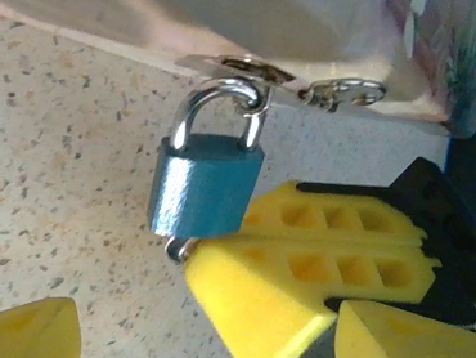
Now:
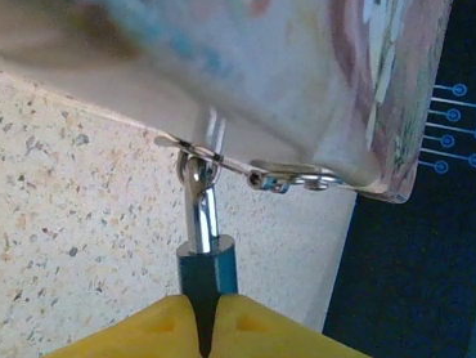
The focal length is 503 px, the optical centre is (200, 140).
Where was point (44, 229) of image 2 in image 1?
[154, 91]
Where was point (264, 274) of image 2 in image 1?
[364, 162]
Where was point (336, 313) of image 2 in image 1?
hidden
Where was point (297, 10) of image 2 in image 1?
moved
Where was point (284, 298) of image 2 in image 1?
hidden
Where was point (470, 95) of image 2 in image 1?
out of view
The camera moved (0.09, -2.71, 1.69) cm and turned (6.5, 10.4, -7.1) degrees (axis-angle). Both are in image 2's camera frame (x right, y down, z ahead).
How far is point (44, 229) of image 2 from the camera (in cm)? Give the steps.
In image 1: (154, 91)
Lens distortion: small
Corrected for the turn = (154, 91) rotated by (-6.5, -10.4, 7.1) degrees = (63, 136)
Disparity in y = 136 - 229 = -93 px
Pixels from centre = 136 - 140 = -4 px
Depth = (focal length * move down - pixels from centre * move ahead) / disparity = (503 * (-2.71) - (-4) * 1.69) / (-93) = (-1363.13 - (-6.76)) / (-93) = -1356.37 / (-93) = 14.6 cm
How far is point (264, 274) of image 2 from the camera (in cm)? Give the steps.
In image 1: (364, 162)
Lens distortion: small
Corrected for the turn = (364, 162) rotated by (-6.5, -10.4, 7.1) degrees = (262, 232)
Disparity in y = 232 - 274 = -42 px
Pixels from centre = 232 - 140 = 92 px
Depth = (focal length * move down - pixels from centre * move ahead) / disparity = (503 * (-2.71) - 92 * 1.69) / (-42) = (-1363.13 - 155.48) / (-42) = -1518.61 / (-42) = 36.2 cm
